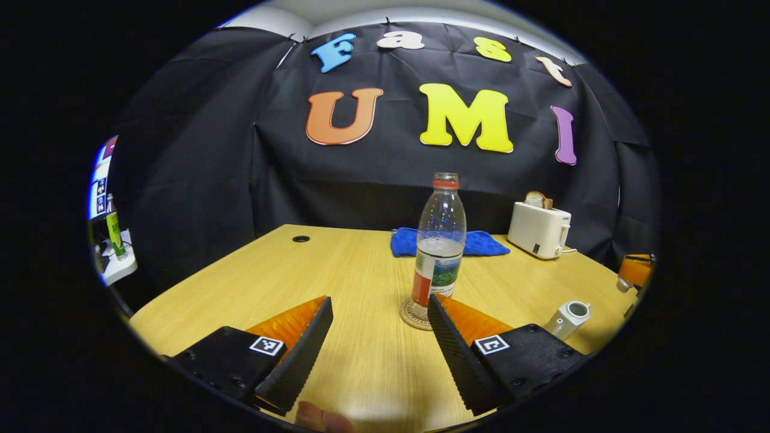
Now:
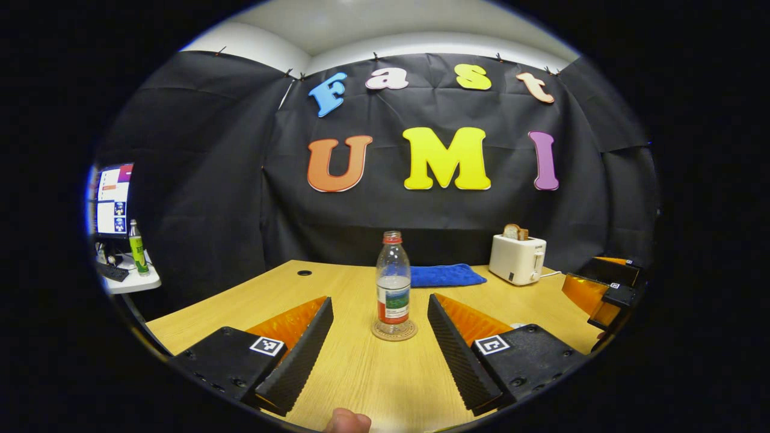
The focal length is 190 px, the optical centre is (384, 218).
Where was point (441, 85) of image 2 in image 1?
[460, 51]
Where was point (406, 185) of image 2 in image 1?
[422, 139]
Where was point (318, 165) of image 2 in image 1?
[319, 117]
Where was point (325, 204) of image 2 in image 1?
[325, 158]
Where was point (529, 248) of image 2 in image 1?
[557, 218]
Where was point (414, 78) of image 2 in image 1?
[430, 42]
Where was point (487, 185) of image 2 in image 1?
[509, 149]
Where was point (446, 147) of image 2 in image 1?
[467, 105]
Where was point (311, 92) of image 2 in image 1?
[315, 51]
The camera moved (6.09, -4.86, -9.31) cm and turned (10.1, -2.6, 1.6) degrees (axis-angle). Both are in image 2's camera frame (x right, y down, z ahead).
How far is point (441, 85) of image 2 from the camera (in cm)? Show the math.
In image 1: (460, 51)
Lens distortion: too large to triangulate
Estimated depth ≈ 63.8 cm
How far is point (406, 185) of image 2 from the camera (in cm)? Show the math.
In image 1: (422, 139)
Lens distortion: too large to triangulate
Estimated depth ≈ 67.6 cm
